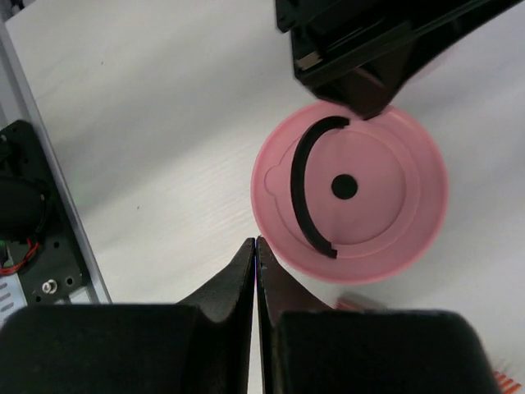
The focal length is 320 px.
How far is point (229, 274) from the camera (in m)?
0.10
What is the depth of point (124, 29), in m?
0.35
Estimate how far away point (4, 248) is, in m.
0.34
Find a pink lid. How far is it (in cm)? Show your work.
Pixel: (376, 185)
Opposite edges: (251, 186), (446, 201)
Span in pixels = √((446 - 251)² + (201 - 186)²) = 196 px
Actual span ≈ 12.4 cm
Distance from the camera = focal length · actual span / span in pixels = 320 · 12.4 / 196 = 20.2 cm
